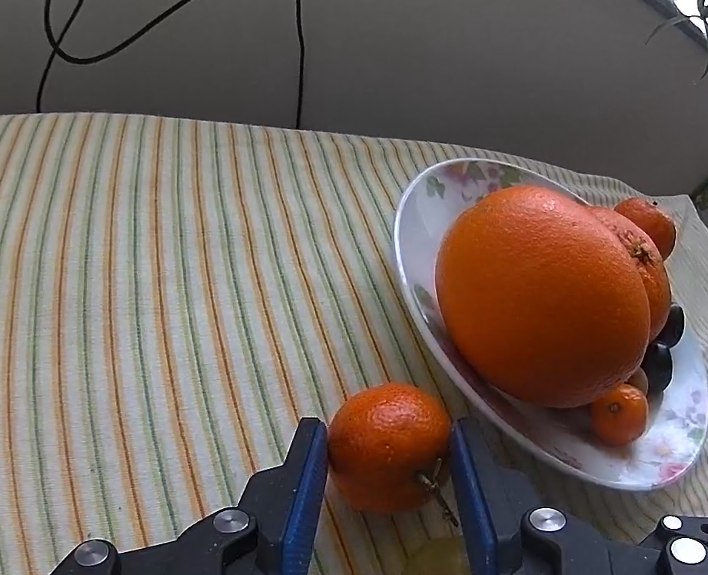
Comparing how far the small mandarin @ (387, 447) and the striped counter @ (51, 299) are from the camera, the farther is the striped counter.
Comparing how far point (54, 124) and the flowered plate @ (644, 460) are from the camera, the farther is point (54, 124).
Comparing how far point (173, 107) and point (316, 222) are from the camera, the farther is point (173, 107).
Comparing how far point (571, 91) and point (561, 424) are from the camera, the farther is point (571, 91).
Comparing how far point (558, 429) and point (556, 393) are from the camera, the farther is point (558, 429).
